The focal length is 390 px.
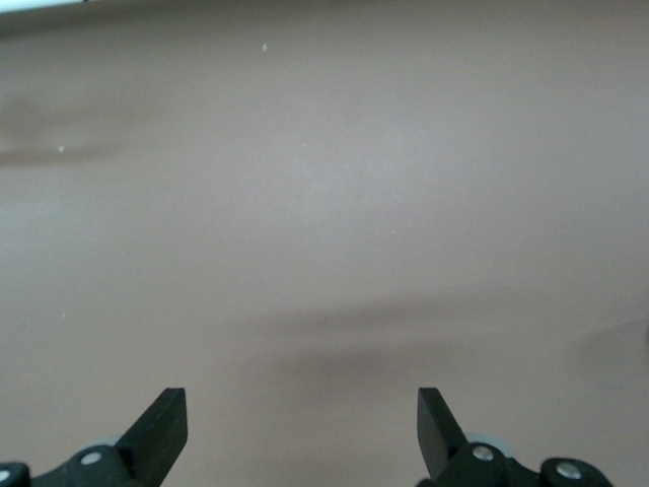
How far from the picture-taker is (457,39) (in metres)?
0.527

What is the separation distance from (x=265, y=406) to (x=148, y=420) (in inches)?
19.36

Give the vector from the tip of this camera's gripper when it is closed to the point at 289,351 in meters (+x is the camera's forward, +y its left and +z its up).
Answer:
(0.408, 0.045, -0.089)

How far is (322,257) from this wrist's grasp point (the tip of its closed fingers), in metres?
0.398

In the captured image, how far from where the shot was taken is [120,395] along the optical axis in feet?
1.959

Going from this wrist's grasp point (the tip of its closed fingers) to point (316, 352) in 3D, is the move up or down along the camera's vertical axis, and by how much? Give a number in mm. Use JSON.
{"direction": "down", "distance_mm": 89}

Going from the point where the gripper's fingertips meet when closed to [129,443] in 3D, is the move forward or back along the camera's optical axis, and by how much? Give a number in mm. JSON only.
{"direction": "back", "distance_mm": 49}

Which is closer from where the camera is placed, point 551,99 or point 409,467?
point 551,99

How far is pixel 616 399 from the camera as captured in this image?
54.3 centimetres

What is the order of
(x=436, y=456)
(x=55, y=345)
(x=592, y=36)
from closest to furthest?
(x=436, y=456), (x=592, y=36), (x=55, y=345)

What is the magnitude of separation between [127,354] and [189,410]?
0.126 metres

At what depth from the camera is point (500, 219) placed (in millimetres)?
538

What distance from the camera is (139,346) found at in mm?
589

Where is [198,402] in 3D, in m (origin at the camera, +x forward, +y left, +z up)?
(0.588, 0.195, -0.232)

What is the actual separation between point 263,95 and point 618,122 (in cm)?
48.0

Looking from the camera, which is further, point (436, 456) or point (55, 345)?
point (55, 345)

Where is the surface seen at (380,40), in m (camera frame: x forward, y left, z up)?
(0.534, -0.073, 0.284)

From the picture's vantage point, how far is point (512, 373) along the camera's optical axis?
0.551 metres

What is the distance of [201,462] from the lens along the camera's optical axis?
0.594 m

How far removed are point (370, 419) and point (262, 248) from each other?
0.295 meters

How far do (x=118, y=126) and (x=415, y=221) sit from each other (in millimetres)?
450

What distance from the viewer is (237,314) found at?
1.885 ft

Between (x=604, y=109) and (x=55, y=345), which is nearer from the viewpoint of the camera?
(x=604, y=109)

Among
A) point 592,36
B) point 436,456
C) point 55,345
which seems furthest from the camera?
point 55,345

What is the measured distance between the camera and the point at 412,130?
539 mm

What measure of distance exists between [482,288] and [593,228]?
169mm

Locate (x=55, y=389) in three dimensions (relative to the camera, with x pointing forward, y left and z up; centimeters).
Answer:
(60.4, 42.3, -21.9)
